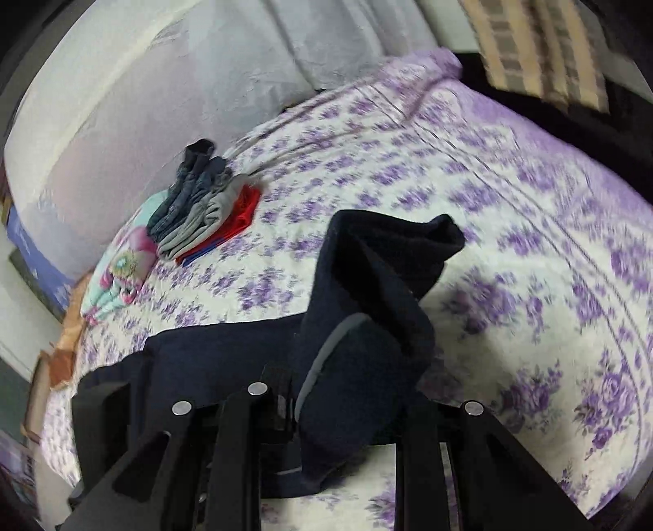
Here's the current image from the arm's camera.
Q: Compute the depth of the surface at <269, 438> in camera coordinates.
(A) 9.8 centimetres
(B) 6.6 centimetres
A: B
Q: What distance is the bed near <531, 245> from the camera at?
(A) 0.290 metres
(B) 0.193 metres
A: B
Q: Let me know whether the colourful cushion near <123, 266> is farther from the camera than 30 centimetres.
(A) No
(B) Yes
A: B
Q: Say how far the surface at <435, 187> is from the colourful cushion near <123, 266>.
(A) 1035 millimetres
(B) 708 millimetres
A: B
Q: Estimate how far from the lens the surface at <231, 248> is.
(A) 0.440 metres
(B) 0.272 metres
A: A
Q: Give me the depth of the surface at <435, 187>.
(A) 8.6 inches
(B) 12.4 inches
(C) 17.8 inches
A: B
